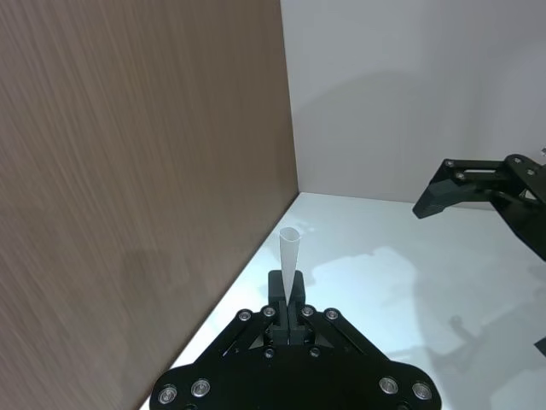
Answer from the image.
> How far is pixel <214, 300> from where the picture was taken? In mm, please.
522 millimetres, roughly.
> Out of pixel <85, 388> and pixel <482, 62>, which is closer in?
Pixel <85, 388> is in front.
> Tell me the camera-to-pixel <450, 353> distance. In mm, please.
It's about 412 millimetres away.
